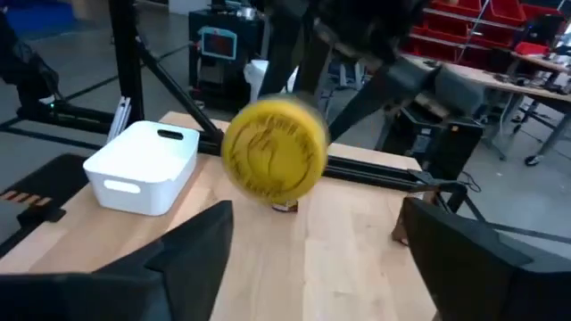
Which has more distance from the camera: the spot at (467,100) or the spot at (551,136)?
The spot at (551,136)
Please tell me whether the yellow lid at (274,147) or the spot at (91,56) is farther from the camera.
The spot at (91,56)
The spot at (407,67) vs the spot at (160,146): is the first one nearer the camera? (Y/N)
Y
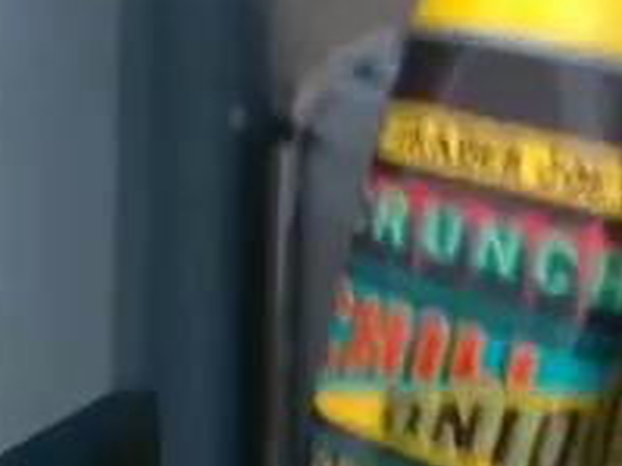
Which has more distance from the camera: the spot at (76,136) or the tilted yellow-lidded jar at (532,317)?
The spot at (76,136)
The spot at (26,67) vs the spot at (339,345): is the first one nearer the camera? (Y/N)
N
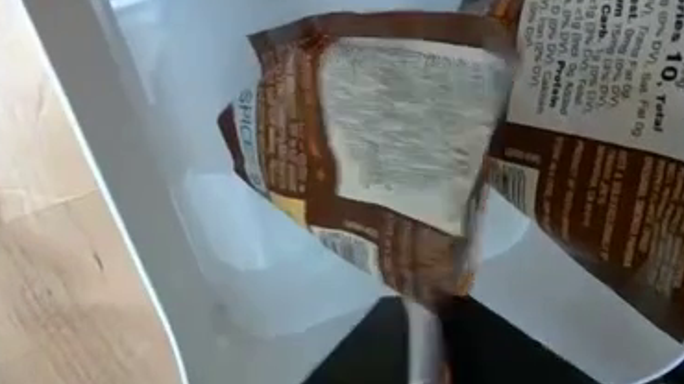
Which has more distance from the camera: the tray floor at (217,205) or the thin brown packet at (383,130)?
The tray floor
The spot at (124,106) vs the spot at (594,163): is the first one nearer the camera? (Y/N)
N
